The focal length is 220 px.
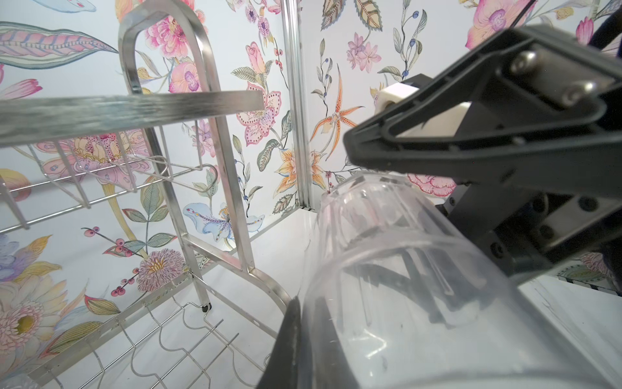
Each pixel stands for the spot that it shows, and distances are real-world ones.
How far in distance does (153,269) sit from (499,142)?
57.3 cm

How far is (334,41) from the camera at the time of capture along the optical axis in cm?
58.5

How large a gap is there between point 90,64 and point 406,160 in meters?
0.499

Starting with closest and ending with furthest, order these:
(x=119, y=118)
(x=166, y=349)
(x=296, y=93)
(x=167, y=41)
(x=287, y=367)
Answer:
1. (x=287, y=367)
2. (x=119, y=118)
3. (x=166, y=349)
4. (x=167, y=41)
5. (x=296, y=93)

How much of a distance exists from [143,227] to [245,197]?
25.2cm

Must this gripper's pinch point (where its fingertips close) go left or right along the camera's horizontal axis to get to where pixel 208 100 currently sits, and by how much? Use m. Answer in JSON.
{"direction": "left", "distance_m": 0.053}

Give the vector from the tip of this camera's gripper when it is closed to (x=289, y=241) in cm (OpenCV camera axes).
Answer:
(-4.9, 7.9, 48.4)

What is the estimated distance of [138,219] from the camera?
432 mm

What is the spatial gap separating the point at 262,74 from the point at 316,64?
0.519ft

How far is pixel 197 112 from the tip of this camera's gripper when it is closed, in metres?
0.108

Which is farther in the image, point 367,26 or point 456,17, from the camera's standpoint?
point 367,26

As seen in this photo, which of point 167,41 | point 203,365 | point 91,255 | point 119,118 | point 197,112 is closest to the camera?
point 119,118

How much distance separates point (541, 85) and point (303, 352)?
0.383 feet

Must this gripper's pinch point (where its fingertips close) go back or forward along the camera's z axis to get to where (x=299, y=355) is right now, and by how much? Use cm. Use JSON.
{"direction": "back", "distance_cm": 2.6}

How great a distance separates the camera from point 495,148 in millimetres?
62

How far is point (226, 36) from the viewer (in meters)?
0.510

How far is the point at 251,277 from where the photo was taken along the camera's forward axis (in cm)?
25.1

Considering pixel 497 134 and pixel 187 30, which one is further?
pixel 187 30

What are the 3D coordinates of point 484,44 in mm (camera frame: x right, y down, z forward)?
(69, -52, 85)

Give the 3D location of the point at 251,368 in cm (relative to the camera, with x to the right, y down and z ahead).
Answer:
(-7.9, 23.5, 30.7)

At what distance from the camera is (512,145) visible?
0.061 m

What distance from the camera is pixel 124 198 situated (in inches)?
16.08

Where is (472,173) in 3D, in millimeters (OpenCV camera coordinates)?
(50, -4, 66)

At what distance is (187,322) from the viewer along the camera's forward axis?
0.382m

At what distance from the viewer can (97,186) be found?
0.376m

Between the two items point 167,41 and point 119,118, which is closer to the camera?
point 119,118

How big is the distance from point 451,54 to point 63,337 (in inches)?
33.74
